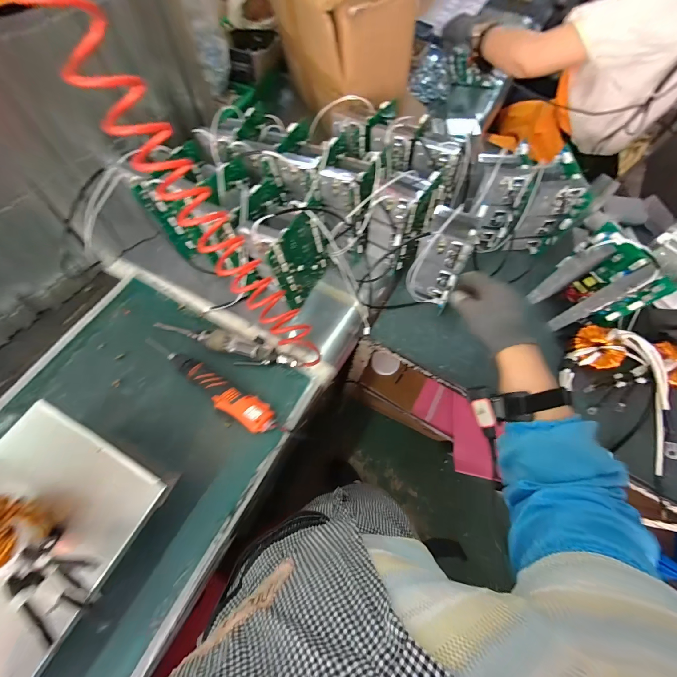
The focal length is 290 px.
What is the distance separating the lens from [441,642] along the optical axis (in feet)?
0.578

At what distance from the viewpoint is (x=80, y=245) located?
0.591 m

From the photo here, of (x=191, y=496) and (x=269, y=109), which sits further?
(x=269, y=109)

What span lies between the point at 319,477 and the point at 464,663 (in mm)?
1040

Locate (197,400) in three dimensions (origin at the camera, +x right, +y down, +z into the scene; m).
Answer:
(-0.258, 0.114, 0.534)

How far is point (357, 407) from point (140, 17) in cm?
121.3

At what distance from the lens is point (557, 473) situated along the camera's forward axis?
0.314m

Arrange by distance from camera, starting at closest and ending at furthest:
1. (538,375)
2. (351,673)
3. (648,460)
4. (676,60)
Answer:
(351,673) → (538,375) → (648,460) → (676,60)

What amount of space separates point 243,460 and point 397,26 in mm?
892

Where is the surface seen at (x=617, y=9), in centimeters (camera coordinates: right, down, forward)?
(66.2, -78.0, 69.2)

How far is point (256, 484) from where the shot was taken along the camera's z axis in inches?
20.08

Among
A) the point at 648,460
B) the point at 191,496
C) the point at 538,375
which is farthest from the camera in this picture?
the point at 648,460

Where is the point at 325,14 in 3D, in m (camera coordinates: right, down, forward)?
(-0.024, -0.605, 0.543)

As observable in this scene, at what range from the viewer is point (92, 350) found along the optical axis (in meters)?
0.586

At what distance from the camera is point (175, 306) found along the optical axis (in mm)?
636

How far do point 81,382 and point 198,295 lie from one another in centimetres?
27.5

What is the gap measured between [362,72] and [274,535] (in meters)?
0.897

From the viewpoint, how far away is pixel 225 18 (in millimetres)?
970

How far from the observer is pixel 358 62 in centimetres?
61.7

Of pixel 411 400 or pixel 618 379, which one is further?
pixel 411 400

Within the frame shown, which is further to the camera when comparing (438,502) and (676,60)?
(438,502)

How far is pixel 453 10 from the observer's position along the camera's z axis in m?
1.100

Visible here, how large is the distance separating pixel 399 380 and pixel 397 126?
0.715m
